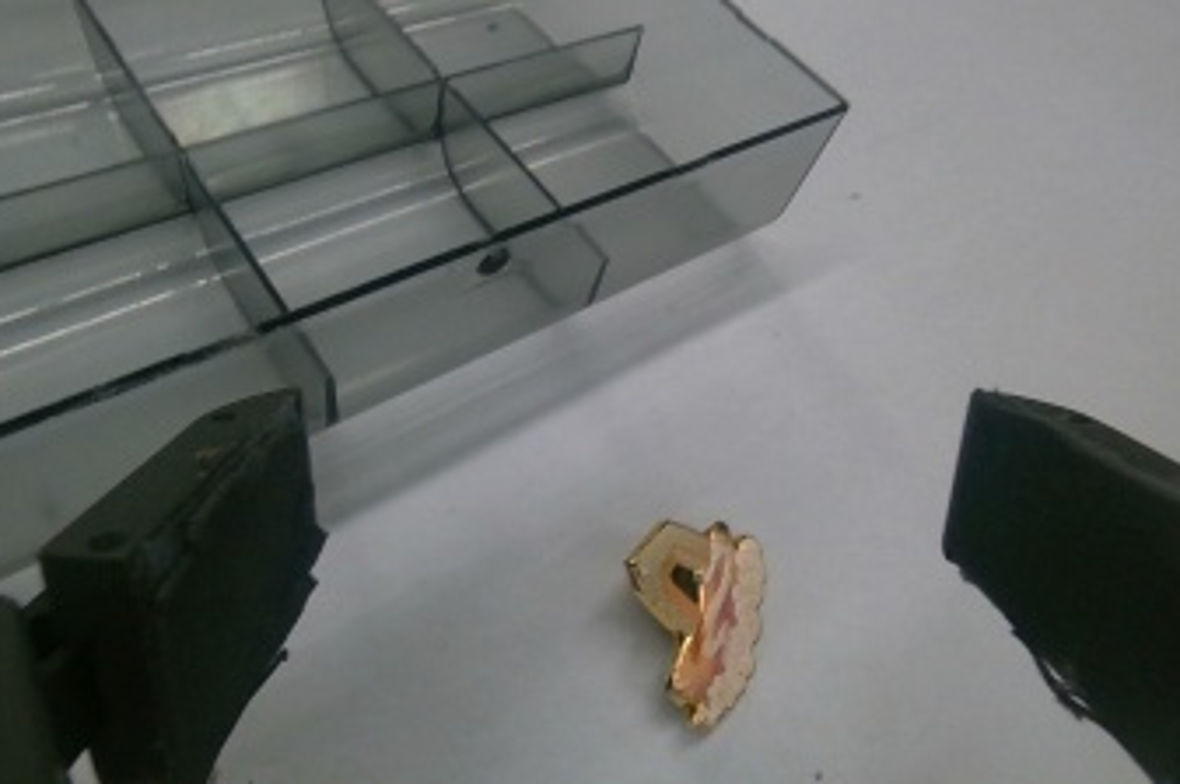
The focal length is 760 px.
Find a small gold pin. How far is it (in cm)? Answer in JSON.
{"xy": [702, 617], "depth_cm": 13.4}
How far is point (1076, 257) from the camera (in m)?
0.220
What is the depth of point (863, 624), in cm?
14.7
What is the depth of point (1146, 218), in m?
0.237
